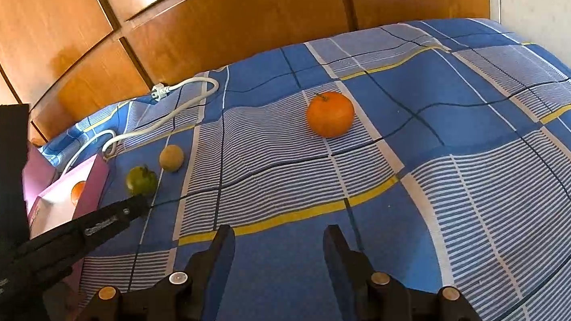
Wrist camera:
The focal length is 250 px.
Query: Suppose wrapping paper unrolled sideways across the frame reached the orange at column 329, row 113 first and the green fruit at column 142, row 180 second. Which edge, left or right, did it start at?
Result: right
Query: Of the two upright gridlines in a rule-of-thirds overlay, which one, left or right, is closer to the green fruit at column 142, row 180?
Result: left
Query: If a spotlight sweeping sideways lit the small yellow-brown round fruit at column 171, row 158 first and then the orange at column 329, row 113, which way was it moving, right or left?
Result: right
